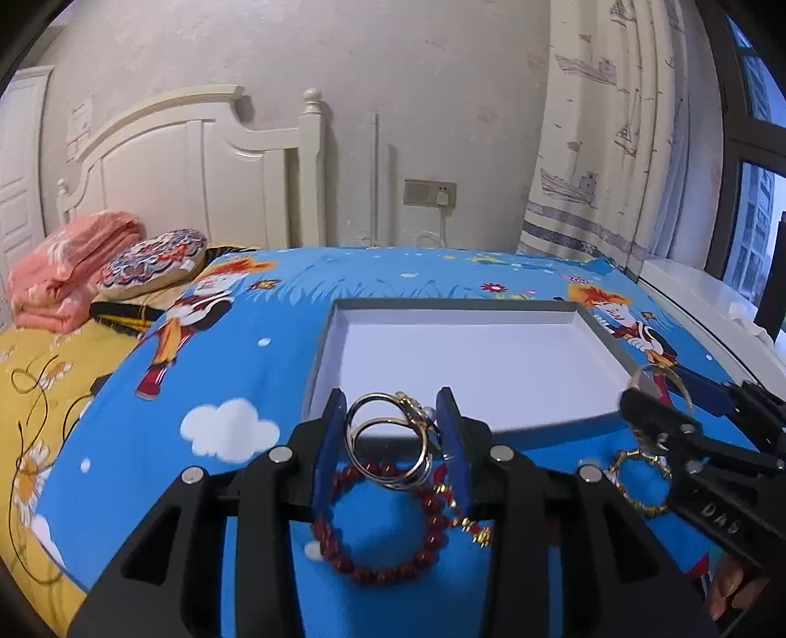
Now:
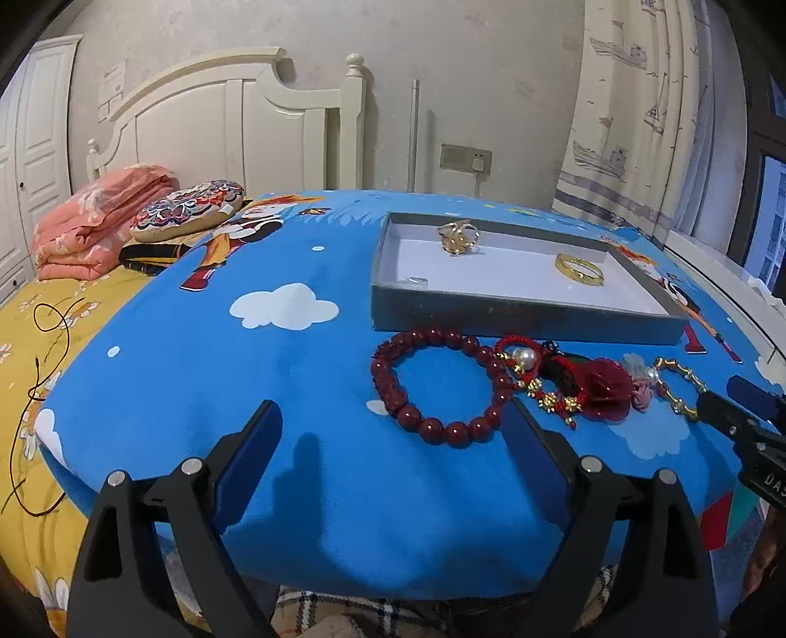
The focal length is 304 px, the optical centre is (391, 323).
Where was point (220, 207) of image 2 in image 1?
[181, 263]
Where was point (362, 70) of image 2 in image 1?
[321, 105]
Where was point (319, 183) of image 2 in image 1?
[281, 228]
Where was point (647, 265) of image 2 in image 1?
[620, 307]
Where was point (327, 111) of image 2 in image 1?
[286, 151]
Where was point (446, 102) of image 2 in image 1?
[408, 135]
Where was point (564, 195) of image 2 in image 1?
[532, 227]
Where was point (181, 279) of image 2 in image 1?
[135, 379]
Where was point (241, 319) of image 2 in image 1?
[190, 443]
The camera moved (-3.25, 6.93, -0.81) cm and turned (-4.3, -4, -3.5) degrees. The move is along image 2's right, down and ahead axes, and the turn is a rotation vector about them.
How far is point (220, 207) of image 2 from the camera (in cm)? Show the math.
Same point in image 1: (181, 263)
Lens distortion: too large to triangulate
Estimated depth ≈ 64.6 cm
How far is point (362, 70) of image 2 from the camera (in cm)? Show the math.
Same point in image 1: (321, 105)
Lens distortion: too large to triangulate
Estimated depth ≈ 73.9 cm
